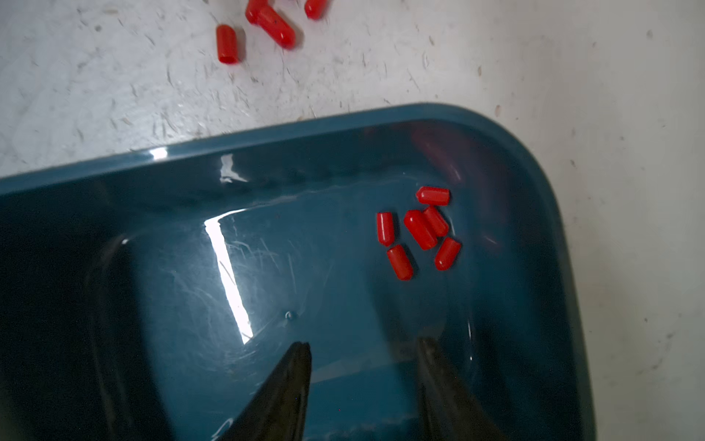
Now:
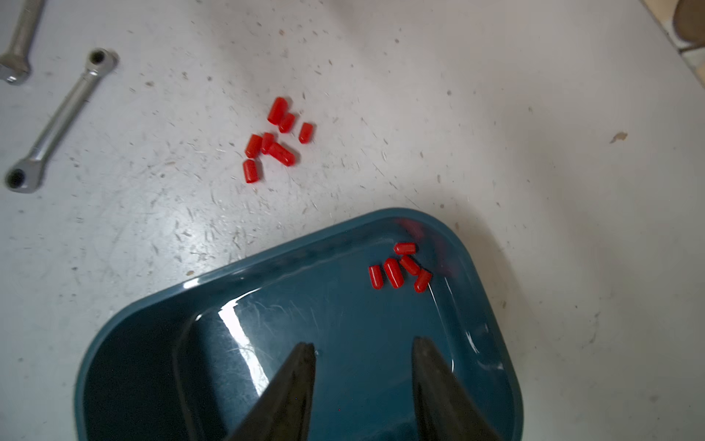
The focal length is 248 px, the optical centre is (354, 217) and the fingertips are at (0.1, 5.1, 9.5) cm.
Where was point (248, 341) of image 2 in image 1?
[196, 283]
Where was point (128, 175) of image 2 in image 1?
[47, 17]
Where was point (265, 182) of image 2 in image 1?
[247, 68]
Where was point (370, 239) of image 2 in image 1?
[386, 172]
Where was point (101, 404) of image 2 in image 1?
out of view
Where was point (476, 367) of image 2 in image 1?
[504, 376]
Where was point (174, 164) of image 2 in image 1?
[117, 14]
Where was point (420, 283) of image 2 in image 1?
[444, 258]
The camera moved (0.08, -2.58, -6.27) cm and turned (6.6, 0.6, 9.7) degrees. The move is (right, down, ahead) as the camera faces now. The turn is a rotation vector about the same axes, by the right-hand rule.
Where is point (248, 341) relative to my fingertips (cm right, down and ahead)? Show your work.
Match in image 1: (196, 283)
Lens distortion: small
Corrected for the turn = (196, 283) rotated by (-6.6, -0.6, -9.7) degrees = (202, 343)
Parallax in x = 202 - 248 = -46 px
Pixels from centre = 202 - 354 = -152 px
Depth = (focal length * move right - pixels from centre * move ahead) / parallax = (248 * 0.08 - (-152) * (-6.27)) / (-46) = (19.84 - 953.04) / (-46) = -933.2 / (-46) = 20.3 cm
Right of the camera ≈ -8.8 cm
Down from the camera ≈ 9.5 cm
Offset = (right, down, depth) - fingertips = (-8.8, 9.5, 20.3) - (0.1, 5.1, 9.5) = (-8.9, 4.4, 10.8) cm
Would closing now pinch that exact spot? no
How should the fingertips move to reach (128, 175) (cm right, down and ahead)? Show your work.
Match in image 1: (47, 17)
Lens distortion: small
Corrected for the turn = (47, 17) rotated by (-6.6, -0.6, -9.7) degrees = (37, 108)
Parallax in x = 37 - 128 = -91 px
Pixels from centre = 37 - 354 = -317 px
Depth = (focal length * move right - pixels from centre * move ahead) / parallax = (248 * 0.08 - (-317) * (-6.27)) / (-91) = (19.84 - 1987.59) / (-91) = -1967.75 / (-91) = 21.6 cm
Right of the camera ≈ -19.8 cm
Down from the camera ≈ -3.5 cm
Offset = (right, down, depth) - fingertips = (-19.8, -3.5, 21.6) - (0.1, 5.1, 9.5) = (-19.9, -8.6, 12.1) cm
Would closing now pinch that exact spot? no
